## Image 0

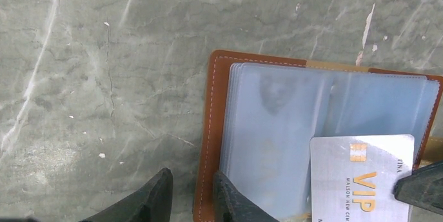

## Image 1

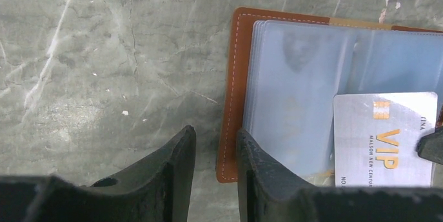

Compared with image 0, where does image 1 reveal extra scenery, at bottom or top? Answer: bottom
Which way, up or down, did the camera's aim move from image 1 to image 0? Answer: up
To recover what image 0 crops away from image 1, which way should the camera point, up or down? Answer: down
